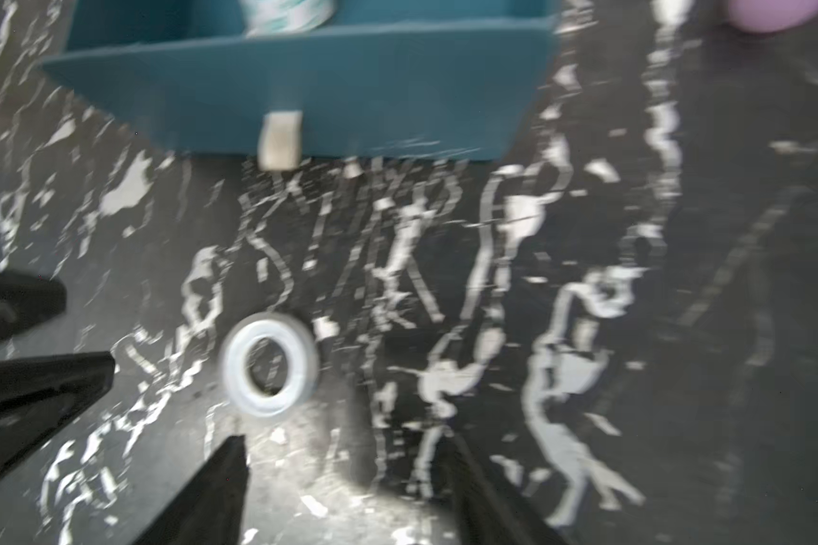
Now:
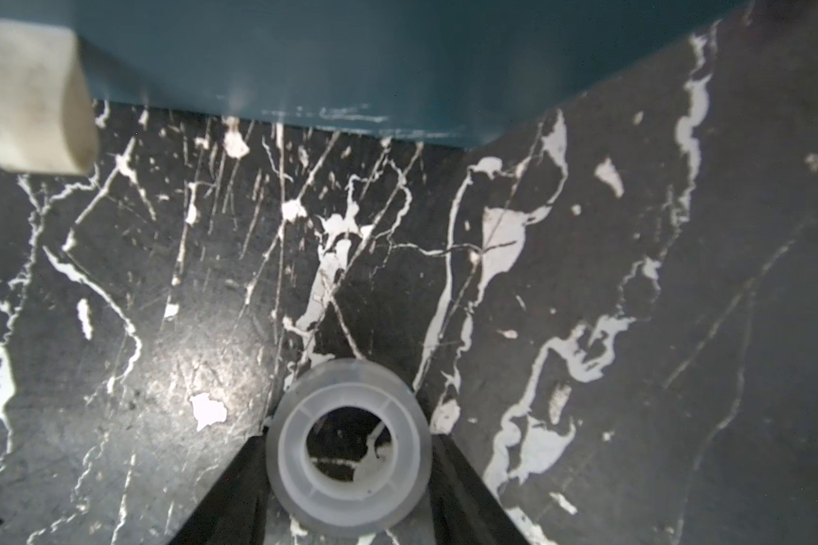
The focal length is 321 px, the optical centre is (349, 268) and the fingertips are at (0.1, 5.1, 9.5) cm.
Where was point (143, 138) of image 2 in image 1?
[306, 171]
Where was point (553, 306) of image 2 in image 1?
[569, 259]
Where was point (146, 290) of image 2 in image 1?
[298, 252]
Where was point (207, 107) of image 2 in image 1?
[338, 152]
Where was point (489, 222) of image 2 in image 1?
[511, 204]
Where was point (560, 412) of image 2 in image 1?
[588, 342]
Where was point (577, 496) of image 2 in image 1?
[616, 418]
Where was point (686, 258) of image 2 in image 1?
[684, 222]
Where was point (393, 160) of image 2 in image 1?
[448, 171]
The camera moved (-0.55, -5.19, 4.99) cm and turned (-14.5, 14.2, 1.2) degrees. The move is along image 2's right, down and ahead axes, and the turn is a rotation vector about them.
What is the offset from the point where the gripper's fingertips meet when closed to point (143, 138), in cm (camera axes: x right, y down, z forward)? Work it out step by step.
Match in image 1: (306, 171)
Lens distortion: small
Without the rotation = (306, 171) rotated by (14.5, -14.2, -1.2) degrees = (205, 63)
Parallax in y = 63 - 138 = -75 px
Pixels from centre = 63 - 268 = -205 px
Depth = (focal length · move down - pixels from centre · move ahead) / parallax = (321 · (-5.19) - (-205) · 4.99) / (-75) = (-1665.99 - (-1022.95)) / (-75) = -643.04 / (-75) = 8.6 cm
Right of the camera ≈ -5.6 cm
Down from the camera ≈ -3.3 cm
Offset = (right, down, depth) - fingertips = (-5.6, -3.3, 8.6) - (0.1, 5.1, 9.5) = (-5.7, -8.4, -0.9) cm
Would closing now pinch that exact spot? no
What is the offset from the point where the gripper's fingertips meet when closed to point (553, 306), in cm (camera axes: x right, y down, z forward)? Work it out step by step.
Match in image 1: (569, 259)
Lens distortion: small
Without the rotation = (569, 259) rotated by (14.5, -14.2, -1.2) degrees = (472, 178)
Parallax in y = 178 - 306 = -128 px
Pixels from centre = 178 - 268 = -90 px
Depth = (focal length · move down - pixels from centre · move ahead) / parallax = (321 · (-5.19) - (-90) · 4.99) / (-128) = (-1665.99 - (-449.1)) / (-128) = -1216.89 / (-128) = 9.5 cm
Right of the camera = (x - centre x) · depth / focal length = (553 - 349) · 9.5 / 321 = 6.0 cm
Down from the camera = (y - centre y) · depth / focal length = (306 - 268) · 9.5 / 321 = 1.1 cm
Offset = (right, down, depth) - fingertips = (6.0, 1.1, 9.5) - (0.1, 5.1, 9.5) = (5.9, -4.0, 0.0) cm
Would closing now pinch that exact spot? no
